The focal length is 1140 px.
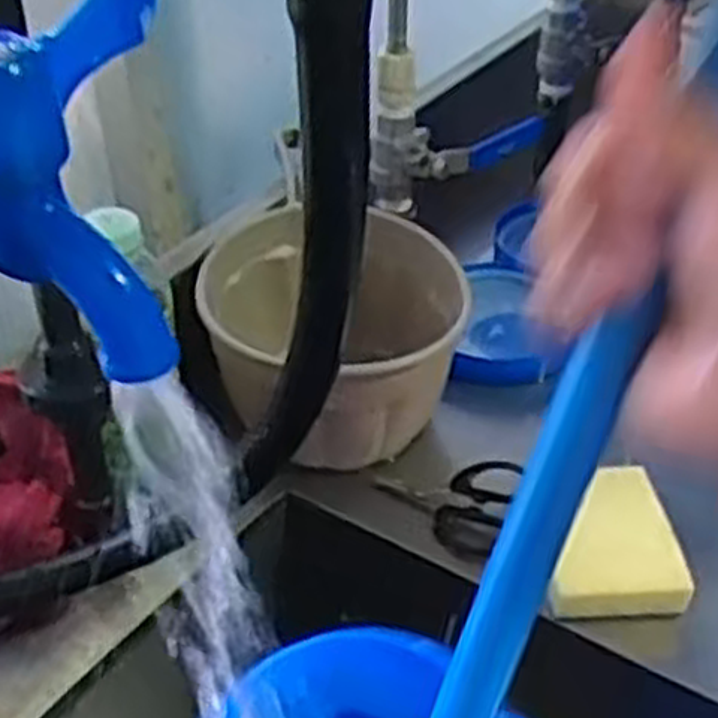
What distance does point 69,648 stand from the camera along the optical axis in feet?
2.170

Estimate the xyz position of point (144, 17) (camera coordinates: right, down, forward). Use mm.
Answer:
(-55, -88, 302)

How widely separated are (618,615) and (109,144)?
485 millimetres

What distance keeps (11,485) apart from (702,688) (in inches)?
15.60

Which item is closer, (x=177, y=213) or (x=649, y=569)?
(x=649, y=569)

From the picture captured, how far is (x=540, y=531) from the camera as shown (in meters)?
0.369

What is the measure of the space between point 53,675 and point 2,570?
8.0 cm

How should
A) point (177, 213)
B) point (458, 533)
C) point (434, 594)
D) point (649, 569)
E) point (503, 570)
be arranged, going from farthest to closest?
1. point (177, 213)
2. point (434, 594)
3. point (458, 533)
4. point (649, 569)
5. point (503, 570)

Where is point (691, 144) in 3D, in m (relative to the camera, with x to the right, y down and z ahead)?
(0.089, -0.057, 0.311)

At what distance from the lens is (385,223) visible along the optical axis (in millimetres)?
765

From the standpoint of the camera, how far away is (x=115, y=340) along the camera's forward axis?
0.960ft

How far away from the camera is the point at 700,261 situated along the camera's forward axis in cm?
31.7

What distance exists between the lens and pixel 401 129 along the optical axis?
78.5cm

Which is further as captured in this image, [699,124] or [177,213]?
[177,213]

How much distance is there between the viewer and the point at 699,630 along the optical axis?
625 millimetres

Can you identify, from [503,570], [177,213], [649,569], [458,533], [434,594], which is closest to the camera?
[503,570]

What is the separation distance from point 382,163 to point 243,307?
0.142 metres

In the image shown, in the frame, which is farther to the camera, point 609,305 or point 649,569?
point 649,569

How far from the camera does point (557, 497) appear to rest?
1.190ft

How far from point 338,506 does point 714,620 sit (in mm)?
234

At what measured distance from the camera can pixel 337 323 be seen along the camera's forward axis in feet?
1.535

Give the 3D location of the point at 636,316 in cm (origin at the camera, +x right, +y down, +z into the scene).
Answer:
(7.9, -1.2, 32.5)

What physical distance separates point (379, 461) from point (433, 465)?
0.040 m
